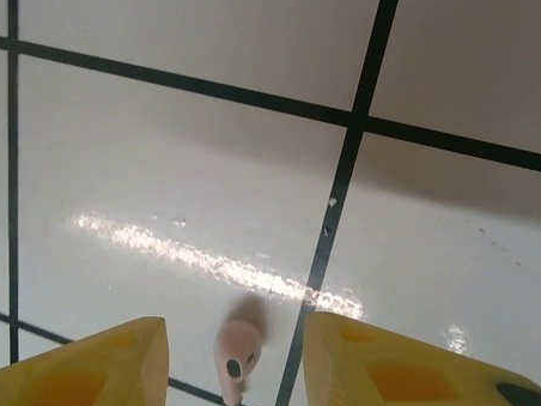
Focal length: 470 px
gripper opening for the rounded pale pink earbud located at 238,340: 1cm
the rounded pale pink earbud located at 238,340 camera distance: 13cm
